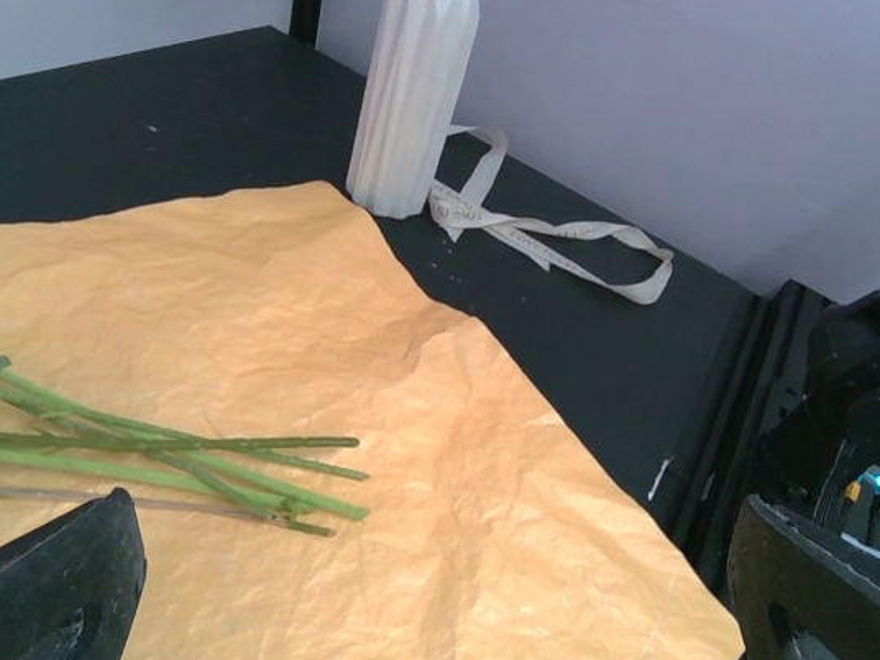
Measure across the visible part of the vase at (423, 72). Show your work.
Physical span ≈ 7.6 cm
Edges: (372, 62), (462, 81)
Span in the image = √((462 - 372)² + (81 - 62)²) = 92 px
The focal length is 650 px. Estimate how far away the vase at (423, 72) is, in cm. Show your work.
Distance = focal length · physical span / span in the image = 650 · 7.6 / 92 = 53.7 cm
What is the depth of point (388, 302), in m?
0.53
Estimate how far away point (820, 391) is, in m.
0.43
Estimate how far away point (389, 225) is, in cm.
61.2
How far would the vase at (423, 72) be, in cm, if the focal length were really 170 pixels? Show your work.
Distance = focal length · physical span / span in the image = 170 · 7.6 / 92 = 14.0 cm
